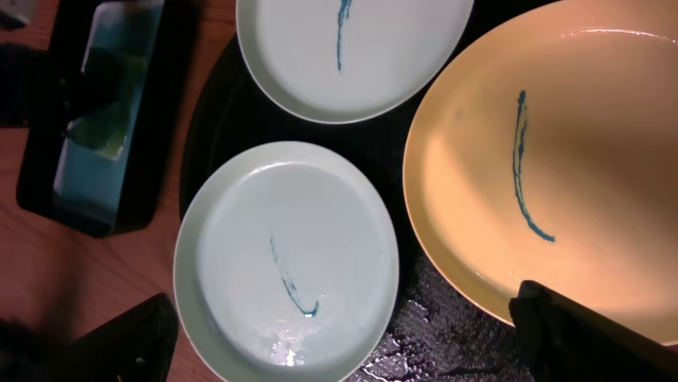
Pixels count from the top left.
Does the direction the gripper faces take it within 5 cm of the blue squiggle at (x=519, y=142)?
no
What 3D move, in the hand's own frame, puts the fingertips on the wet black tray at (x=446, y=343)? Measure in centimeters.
You'd move 7.2 cm right, 11.5 cm down and 9.2 cm forward.
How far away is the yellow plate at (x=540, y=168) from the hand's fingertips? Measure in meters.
Around 0.169 m, I'd say.
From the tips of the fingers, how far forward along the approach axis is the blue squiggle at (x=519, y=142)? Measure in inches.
Around 5.1 in forward.
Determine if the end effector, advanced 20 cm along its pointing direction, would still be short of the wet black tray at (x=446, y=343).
no
